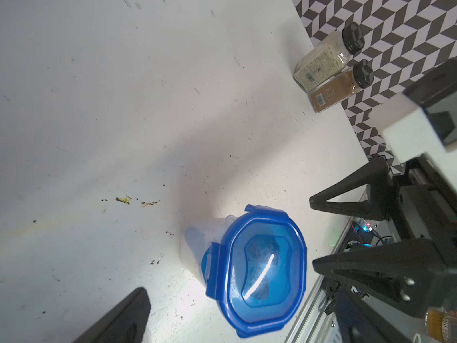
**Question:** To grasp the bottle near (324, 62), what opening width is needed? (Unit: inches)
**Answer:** Somewhere near 2.4 in.

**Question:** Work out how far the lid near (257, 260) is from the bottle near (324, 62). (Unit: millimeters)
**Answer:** About 357 mm, straight-line.

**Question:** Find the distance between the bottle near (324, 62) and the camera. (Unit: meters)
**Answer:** 0.344 m from the camera.

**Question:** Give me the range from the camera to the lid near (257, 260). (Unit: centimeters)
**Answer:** The depth is 14.5 cm.

